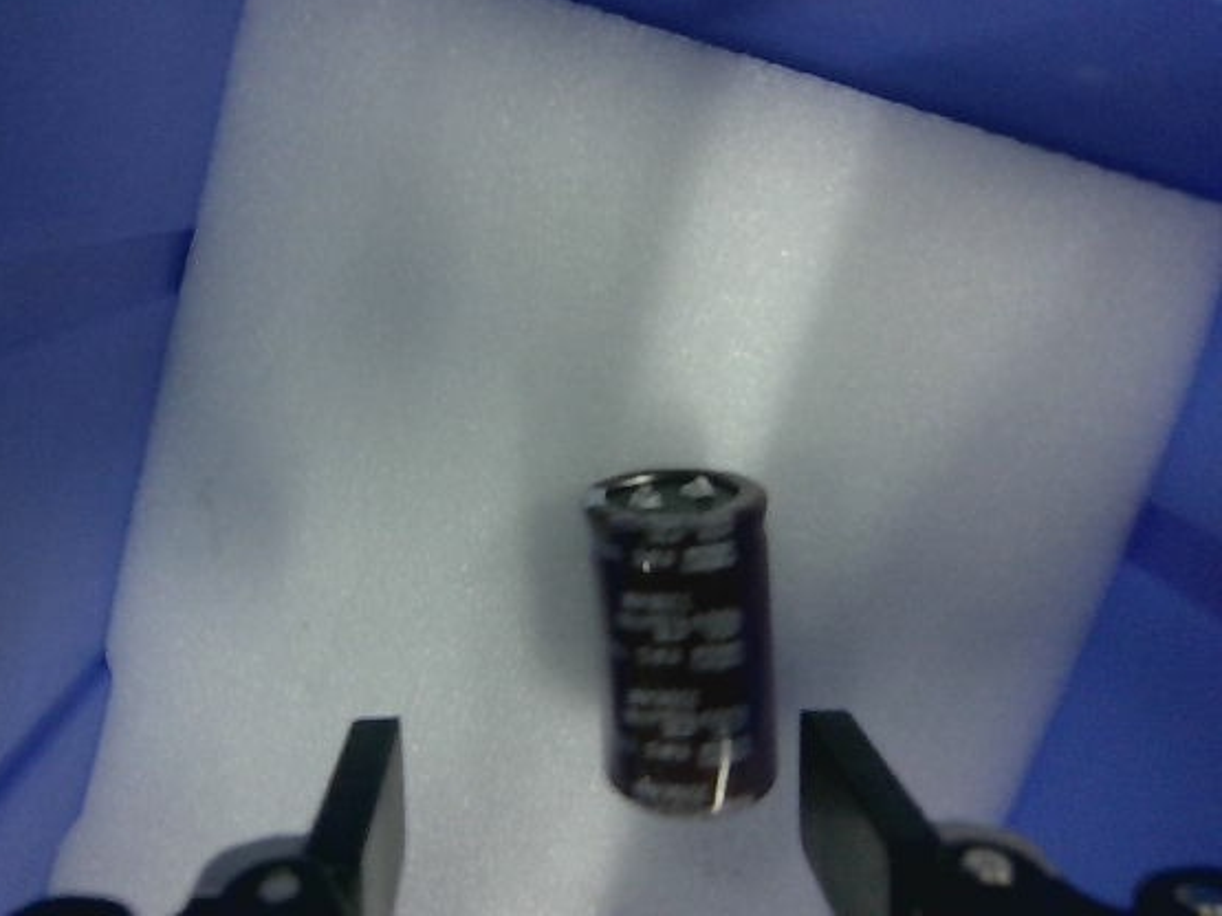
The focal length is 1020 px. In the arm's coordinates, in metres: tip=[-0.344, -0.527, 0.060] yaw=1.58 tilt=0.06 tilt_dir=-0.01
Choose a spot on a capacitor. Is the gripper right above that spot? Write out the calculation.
Capacitor: at (677, 531)
Where the gripper would land: (589, 693)
Offset right in the picture ~ 0.014 m
Offset up in the picture ~ 0.034 m
Picture right, in the arm's axes = (cos(yaw), sin(yaw)) = (cos(1.58), sin(1.58)) = (-0.009, 1.000)
Picture up, in the arm's axes = (-sin(yaw), cos(yaw)) = (-1.000, -0.009)
Move = offset right * picture right + offset up * picture up = 0.014 * (-0.009, 1.000) + 0.034 * (-1.000, -0.009) = (-0.034, 0.014) m
New position = tip + move = (-0.344, -0.527) + (-0.034, 0.014) = (-0.378, -0.513) m
Length of the move = sqrt((-0.034)**2 + 0.014**2) = 0.037 m
Lined up (within 0.02 m)? 0.037 >= 0.02, so no
